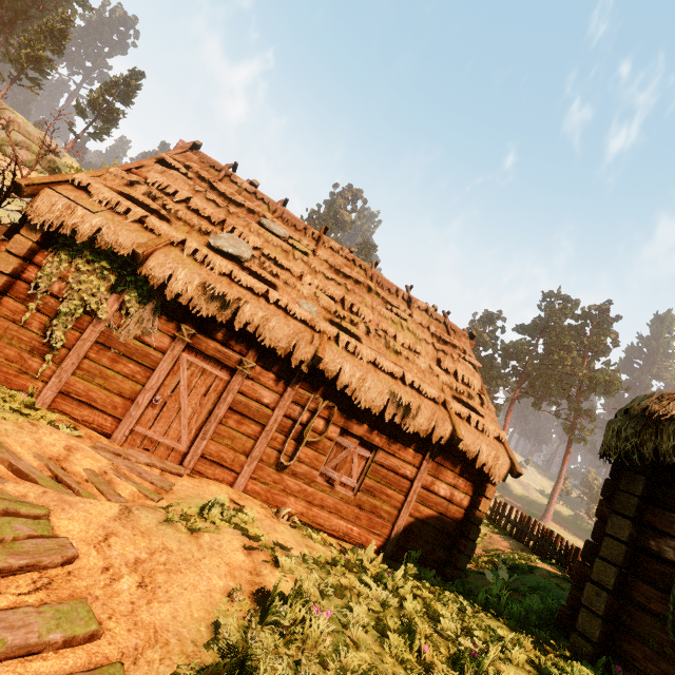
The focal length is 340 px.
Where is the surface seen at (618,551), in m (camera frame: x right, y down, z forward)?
(4.30, 3.27, 5.17)

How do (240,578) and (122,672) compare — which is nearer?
(122,672)

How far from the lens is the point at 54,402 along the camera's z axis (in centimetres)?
635

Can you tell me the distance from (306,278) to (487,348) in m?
57.9

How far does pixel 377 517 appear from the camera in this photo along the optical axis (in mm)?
8195

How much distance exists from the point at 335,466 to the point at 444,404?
343 cm

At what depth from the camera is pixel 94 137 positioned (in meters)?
47.2

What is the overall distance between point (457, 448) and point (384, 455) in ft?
7.01

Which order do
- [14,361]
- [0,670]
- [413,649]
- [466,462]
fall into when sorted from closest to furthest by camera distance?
[0,670]
[413,649]
[14,361]
[466,462]

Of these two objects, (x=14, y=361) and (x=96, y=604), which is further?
(x=14, y=361)

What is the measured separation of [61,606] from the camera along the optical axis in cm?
220

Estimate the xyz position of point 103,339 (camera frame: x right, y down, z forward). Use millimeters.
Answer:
(-4586, 31, 6625)

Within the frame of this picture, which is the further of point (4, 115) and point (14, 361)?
point (4, 115)

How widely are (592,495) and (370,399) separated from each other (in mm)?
83262

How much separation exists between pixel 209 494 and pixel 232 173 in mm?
9722

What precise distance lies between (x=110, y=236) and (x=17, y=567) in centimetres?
582

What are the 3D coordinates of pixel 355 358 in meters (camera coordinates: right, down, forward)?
(0.45, 0.51, 8.30)

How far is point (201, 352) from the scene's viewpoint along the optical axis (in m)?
7.23

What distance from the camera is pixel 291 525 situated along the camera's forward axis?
662 cm

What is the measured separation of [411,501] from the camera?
8.39m

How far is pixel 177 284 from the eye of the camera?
22.1 feet

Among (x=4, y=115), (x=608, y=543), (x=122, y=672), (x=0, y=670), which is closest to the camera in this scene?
(x=0, y=670)

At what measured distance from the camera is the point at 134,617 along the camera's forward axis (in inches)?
97.9
